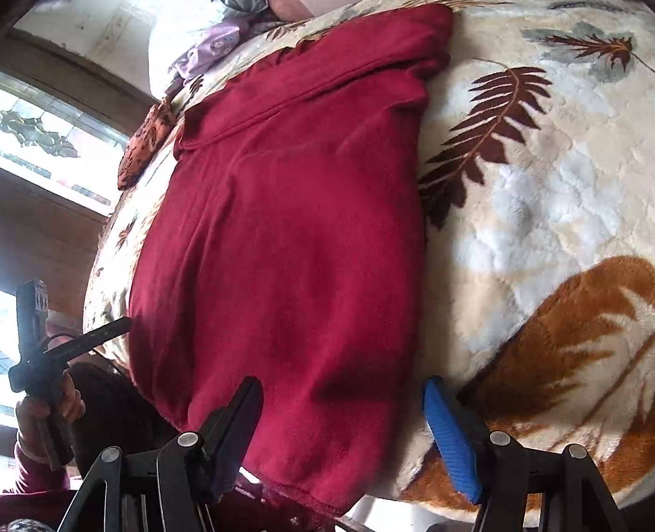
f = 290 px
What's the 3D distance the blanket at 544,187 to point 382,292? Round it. 10 centimetres
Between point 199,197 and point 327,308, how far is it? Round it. 23 centimetres
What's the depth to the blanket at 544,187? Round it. 11 centimetres
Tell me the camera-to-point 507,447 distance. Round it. 6 centimetres
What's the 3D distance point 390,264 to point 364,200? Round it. 4 centimetres
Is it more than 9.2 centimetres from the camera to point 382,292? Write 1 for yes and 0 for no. 1
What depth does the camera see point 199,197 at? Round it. 29 centimetres
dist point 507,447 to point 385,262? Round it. 9 centimetres
